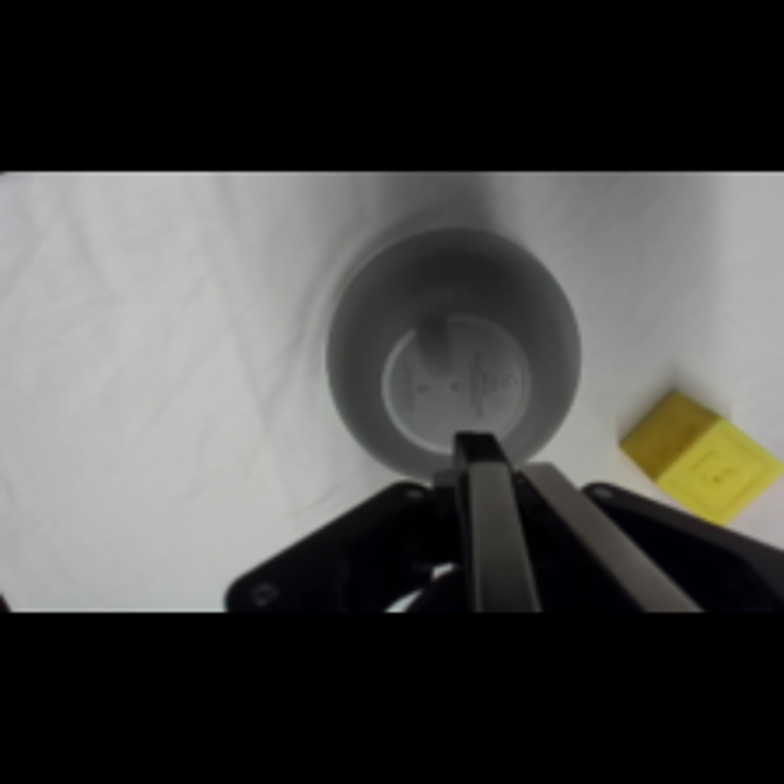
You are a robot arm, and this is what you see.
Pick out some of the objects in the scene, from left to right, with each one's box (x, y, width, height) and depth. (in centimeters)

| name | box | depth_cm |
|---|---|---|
| gray plastic cup | [326, 231, 255, 249] | 23.8 |
| yellow block | [623, 392, 161, 133] | 26.1 |

